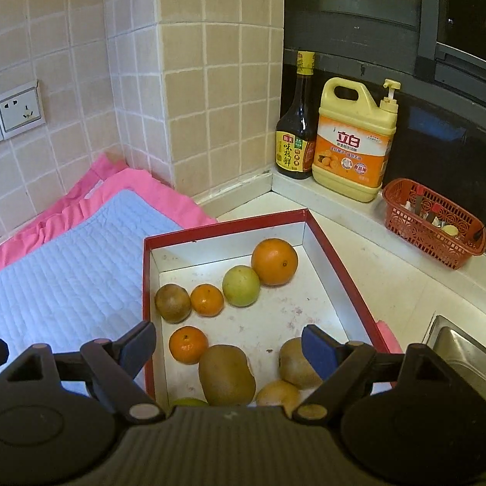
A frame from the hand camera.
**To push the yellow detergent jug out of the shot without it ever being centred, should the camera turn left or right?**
left

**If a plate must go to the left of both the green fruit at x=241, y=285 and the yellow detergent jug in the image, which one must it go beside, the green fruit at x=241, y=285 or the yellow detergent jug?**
the green fruit

